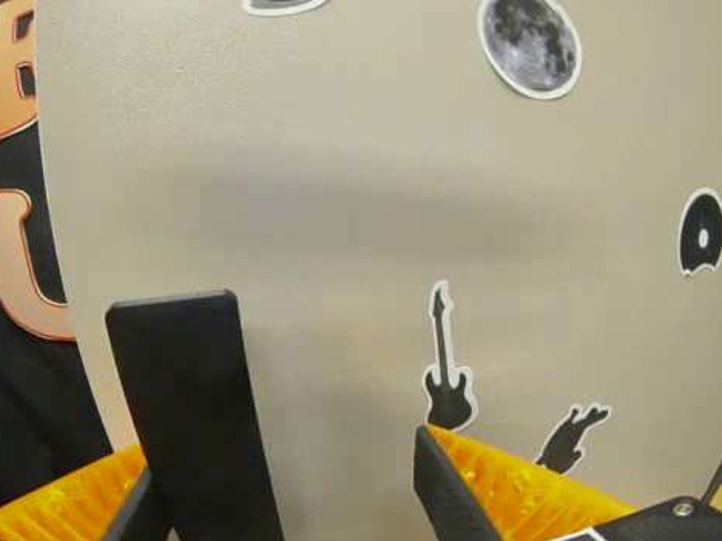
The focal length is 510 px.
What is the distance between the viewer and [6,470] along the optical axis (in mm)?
385

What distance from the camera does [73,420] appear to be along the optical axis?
1.283ft

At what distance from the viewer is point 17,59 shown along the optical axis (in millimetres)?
313

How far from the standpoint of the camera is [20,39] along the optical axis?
1.013 ft

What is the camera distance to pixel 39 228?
0.348 m

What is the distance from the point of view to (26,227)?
0.346 metres
